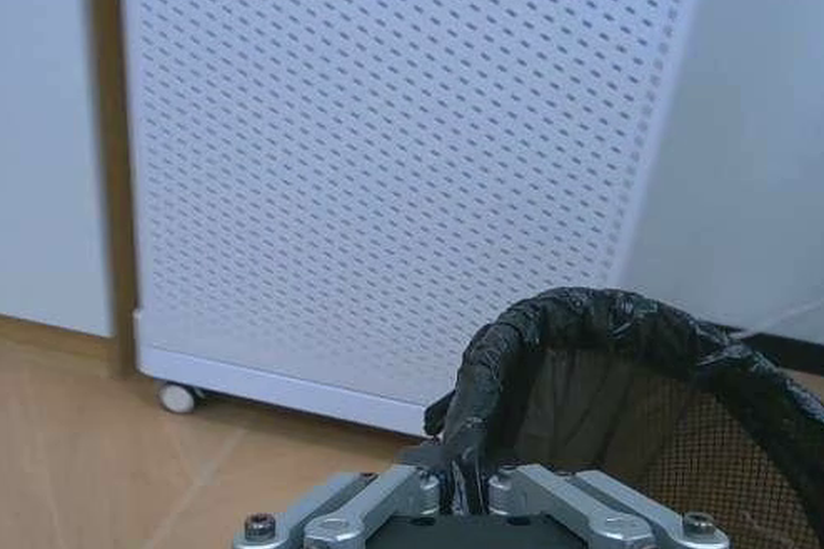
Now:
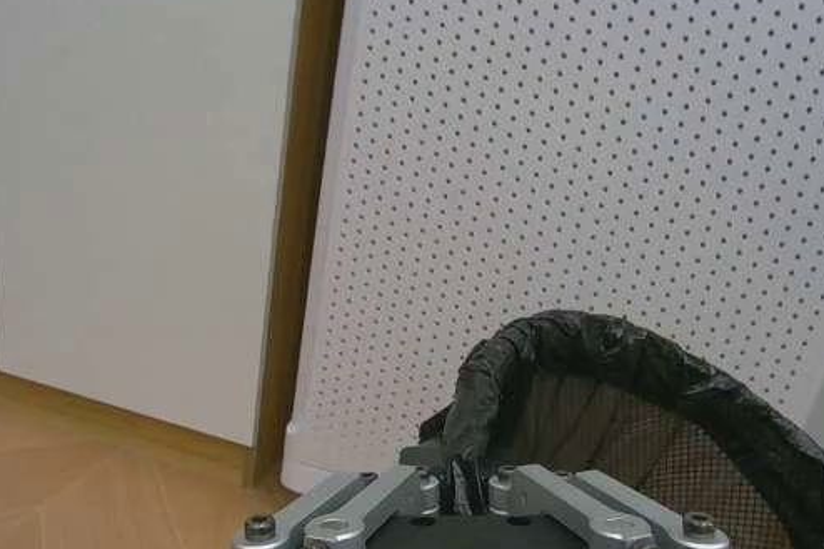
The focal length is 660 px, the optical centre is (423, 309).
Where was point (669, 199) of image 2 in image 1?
[454, 40]
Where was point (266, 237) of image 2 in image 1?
[81, 119]
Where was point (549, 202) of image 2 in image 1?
[339, 54]
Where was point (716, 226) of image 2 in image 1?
[502, 65]
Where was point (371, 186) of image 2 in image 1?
[166, 52]
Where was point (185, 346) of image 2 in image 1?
[25, 240]
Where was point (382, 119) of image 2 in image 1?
out of view
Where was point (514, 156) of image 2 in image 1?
[299, 6]
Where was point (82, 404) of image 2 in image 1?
out of view
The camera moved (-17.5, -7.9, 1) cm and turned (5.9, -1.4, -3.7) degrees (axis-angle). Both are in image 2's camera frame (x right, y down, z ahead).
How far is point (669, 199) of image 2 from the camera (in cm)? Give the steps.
Match in image 1: (454, 40)
Lens distortion: small
With the camera's turn undone = (454, 40) rotated by (-5.9, 1.4, 3.7) degrees = (483, 119)
Disparity in x = 483 - 669 = -186 px
Pixels from centre = 483 - 423 = 60 px
Depth = (focal length × move right - pixels from centre × move ahead) / disparity = (660 × (-17.5) - 60 × 1) / (-186) = (-11550 - 60) / (-186) = -11610 / (-186) = 62.4 cm
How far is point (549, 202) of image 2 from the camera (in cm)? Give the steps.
Match in image 1: (339, 54)
Lens distortion: small
With the camera's turn undone = (339, 54) rotated by (-5.9, 1.4, 3.7) degrees = (372, 126)
Disparity in x = 372 - 549 = -177 px
Pixels from centre = 372 - 423 = -51 px
Depth = (focal length × move right - pixels from centre × move ahead) / disparity = (660 × (-17.5) - (-51) × 1) / (-177) = (-11550 - (-51)) / (-177) = -11499 / (-177) = 65.0 cm
